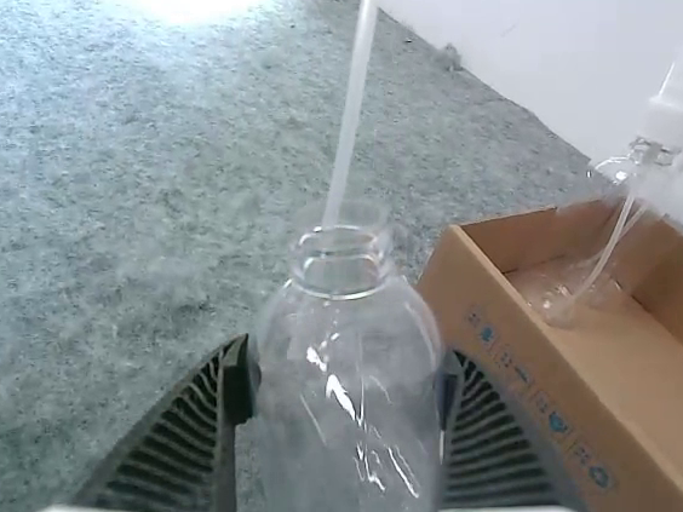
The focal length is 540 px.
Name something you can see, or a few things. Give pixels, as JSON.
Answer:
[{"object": "cardboard box", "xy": [587, 355]}, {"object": "clear bottle", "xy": [345, 320]}]

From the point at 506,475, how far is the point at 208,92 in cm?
38.1

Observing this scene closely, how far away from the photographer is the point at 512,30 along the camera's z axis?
0.597 metres

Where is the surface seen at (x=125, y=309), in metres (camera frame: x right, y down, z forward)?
(-0.100, 0.025, 0.258)

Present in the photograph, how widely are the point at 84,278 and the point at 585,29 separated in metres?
0.517

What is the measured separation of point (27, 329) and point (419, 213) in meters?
0.270

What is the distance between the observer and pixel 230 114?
1.290ft

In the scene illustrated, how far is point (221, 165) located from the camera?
350 mm

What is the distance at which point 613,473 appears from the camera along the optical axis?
201 millimetres

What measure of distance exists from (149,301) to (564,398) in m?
0.189

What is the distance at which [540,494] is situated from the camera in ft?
0.270

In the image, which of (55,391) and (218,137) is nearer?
(55,391)

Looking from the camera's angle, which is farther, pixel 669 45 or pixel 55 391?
pixel 669 45

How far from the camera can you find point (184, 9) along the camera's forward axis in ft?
1.672

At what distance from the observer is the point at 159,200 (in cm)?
31.4

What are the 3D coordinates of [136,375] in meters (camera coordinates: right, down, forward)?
(-0.087, 0.051, 0.235)

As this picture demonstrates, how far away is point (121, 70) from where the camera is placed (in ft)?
1.342

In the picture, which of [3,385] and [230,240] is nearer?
[3,385]
